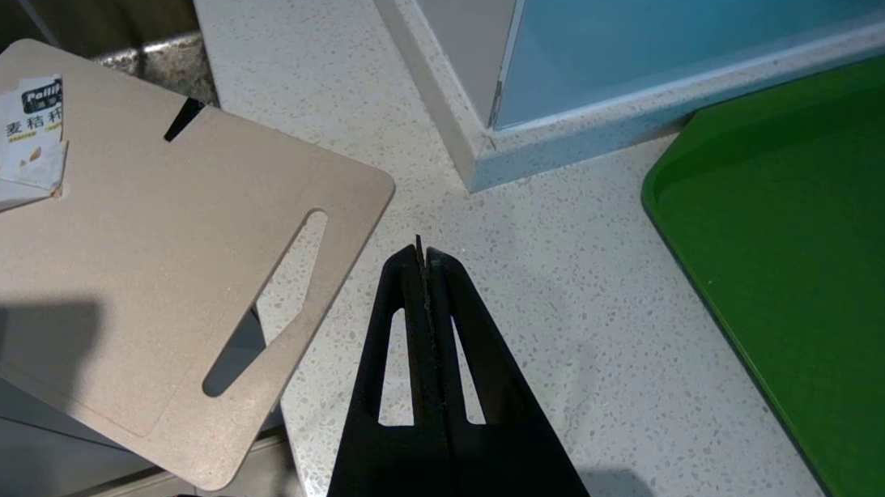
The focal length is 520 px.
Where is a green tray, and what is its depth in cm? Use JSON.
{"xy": [766, 189], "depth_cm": 37.2}
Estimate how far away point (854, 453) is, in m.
0.288
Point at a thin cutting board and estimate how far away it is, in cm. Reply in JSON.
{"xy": [90, 290], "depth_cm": 35.6}
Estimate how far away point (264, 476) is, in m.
1.154
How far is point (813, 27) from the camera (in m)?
0.356
